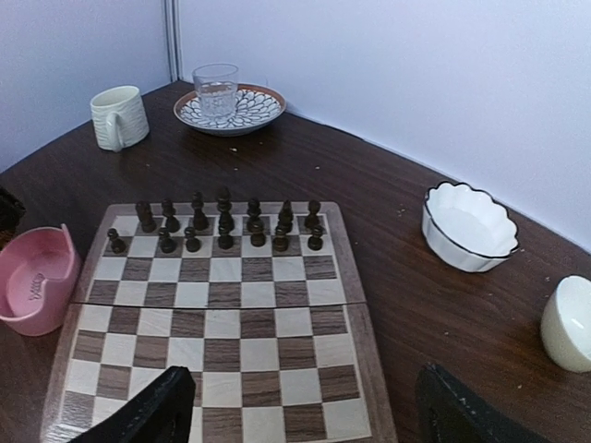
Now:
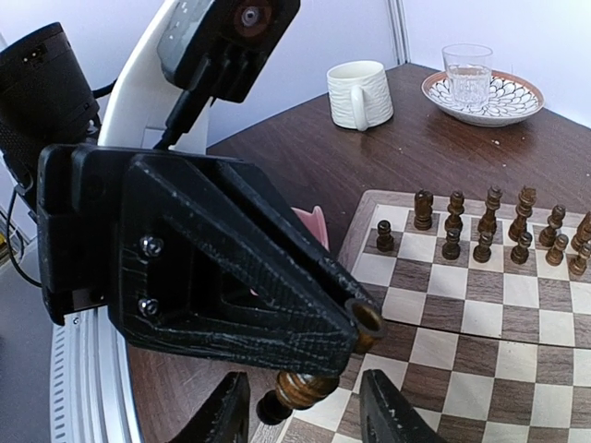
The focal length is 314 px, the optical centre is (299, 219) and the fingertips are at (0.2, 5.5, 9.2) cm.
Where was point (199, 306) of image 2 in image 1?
out of view
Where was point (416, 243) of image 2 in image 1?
[142, 243]
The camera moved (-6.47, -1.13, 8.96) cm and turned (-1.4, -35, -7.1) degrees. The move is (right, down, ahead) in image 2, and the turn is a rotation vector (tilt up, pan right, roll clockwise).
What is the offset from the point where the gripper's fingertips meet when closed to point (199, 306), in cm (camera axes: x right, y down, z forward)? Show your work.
In image 1: out of view, so can't triangulate
Estimated depth ≈ 11.0 cm
Right of the camera ≈ -3.8 cm
Down from the camera ≈ 3.3 cm
Offset = (right, down, depth) − fingertips = (-3.8, 3.3, 11.0) − (0.2, 5.5, 9.2) = (-4.0, -2.2, 1.8) cm
Between the fingers? no
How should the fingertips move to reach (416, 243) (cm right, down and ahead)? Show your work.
In image 1: (142, 243)
Lens distortion: too large to triangulate
Estimated depth ≈ 25.9 cm
Right of the camera ≈ 10.1 cm
Down from the camera ≈ 2.1 cm
Offset = (right, down, depth) − fingertips = (10.1, 2.1, 25.9) − (0.2, 5.5, 9.2) = (9.9, -3.4, 16.7) cm
Between the fingers? no
